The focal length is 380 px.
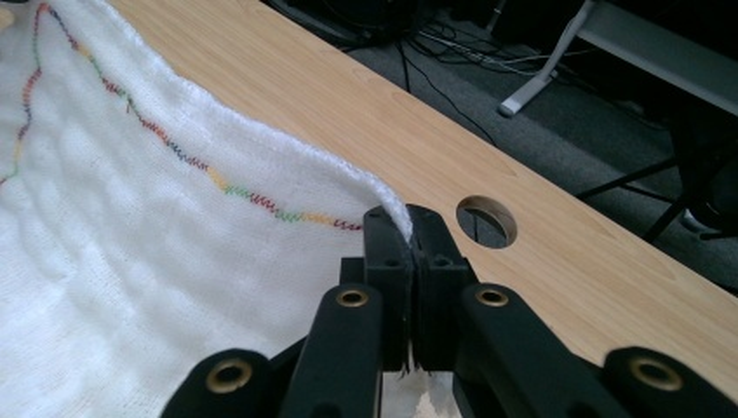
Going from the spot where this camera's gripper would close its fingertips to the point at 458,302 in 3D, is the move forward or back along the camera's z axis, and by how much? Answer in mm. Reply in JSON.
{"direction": "back", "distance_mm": 41}

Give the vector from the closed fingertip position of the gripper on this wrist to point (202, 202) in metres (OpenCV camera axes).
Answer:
(-0.070, -0.011, 0.028)

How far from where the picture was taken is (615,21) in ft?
4.738

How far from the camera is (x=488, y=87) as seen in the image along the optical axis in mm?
1624

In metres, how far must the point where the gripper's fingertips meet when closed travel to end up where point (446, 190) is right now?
0.194

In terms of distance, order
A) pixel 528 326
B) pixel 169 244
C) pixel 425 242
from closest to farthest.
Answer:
pixel 528 326
pixel 425 242
pixel 169 244

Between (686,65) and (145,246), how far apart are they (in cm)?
185.7

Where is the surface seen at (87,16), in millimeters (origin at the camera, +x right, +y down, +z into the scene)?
(-123, -85, 165)

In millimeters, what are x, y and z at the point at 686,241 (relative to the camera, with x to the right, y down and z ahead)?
(1080, 105, 1267)

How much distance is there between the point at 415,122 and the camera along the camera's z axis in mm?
341

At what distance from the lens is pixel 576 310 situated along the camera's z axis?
0.255 m

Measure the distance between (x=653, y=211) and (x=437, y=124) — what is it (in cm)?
134.6

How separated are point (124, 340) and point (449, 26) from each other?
2.049 meters

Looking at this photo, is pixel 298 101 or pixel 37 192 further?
pixel 298 101

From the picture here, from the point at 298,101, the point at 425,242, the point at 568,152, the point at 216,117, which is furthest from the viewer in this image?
the point at 568,152

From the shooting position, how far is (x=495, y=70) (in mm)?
1722

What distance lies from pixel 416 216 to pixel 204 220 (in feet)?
0.278

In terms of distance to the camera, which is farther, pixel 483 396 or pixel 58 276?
pixel 58 276

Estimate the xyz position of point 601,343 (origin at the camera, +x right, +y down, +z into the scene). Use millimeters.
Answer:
(152, 87, 244)

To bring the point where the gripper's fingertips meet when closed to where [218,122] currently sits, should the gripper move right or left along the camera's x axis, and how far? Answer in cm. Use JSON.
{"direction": "left", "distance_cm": 6.1}

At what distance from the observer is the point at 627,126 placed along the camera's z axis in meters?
1.666

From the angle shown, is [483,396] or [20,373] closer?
[483,396]

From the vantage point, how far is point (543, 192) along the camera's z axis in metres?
0.319

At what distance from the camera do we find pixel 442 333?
79 millimetres

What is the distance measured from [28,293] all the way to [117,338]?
5.2cm

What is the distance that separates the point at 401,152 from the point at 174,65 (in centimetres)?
20.8

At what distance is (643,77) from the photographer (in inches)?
64.86
